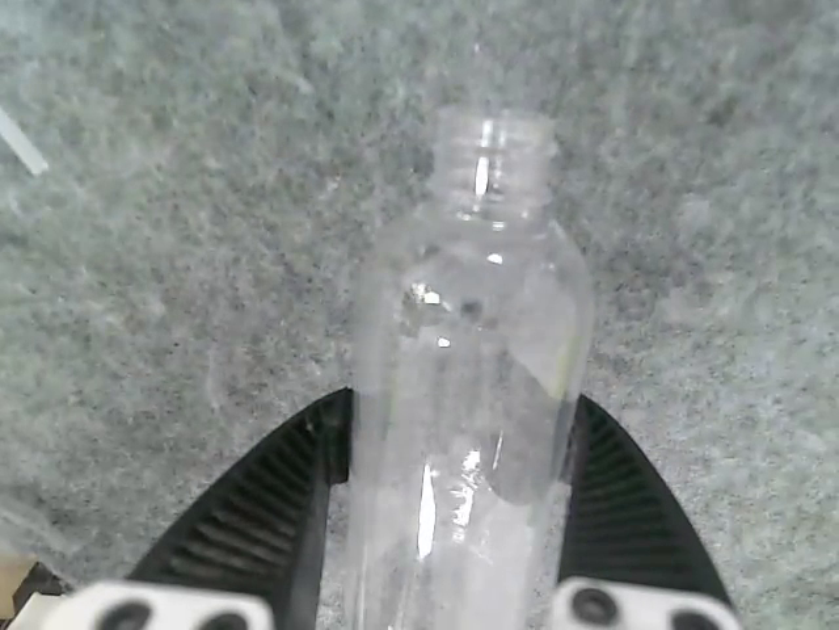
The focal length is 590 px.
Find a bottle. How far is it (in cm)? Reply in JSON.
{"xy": [476, 309], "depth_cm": 13.4}
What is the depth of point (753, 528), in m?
0.179
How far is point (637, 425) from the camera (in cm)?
16.3
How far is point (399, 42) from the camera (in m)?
0.124
